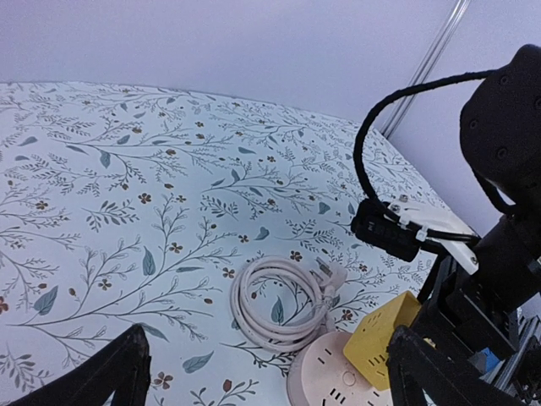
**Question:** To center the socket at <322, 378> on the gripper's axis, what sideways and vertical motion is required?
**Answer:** 4.7cm right and 14.5cm down.

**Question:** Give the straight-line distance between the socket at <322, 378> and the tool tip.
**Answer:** About 16.6cm.

